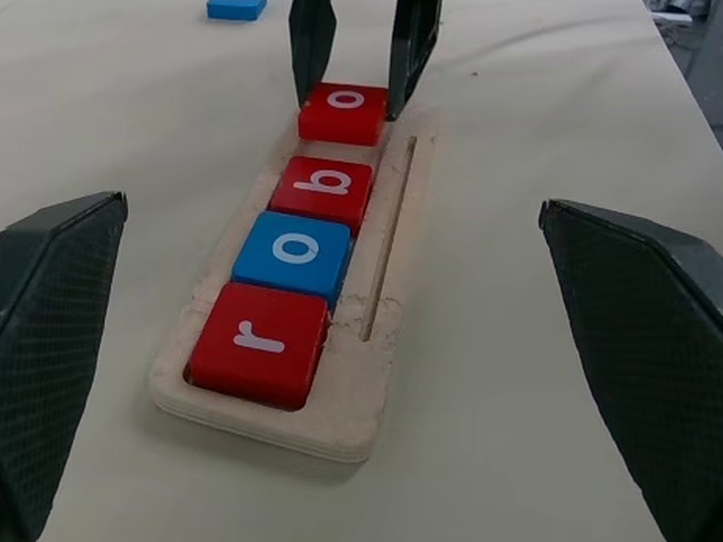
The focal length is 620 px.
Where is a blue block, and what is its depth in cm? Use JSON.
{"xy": [238, 3], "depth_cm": 34.4}
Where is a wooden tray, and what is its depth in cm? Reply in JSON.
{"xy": [405, 271], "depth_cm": 17.7}
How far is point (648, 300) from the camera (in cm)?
7.3
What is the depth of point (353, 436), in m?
0.136
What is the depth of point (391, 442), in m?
0.142
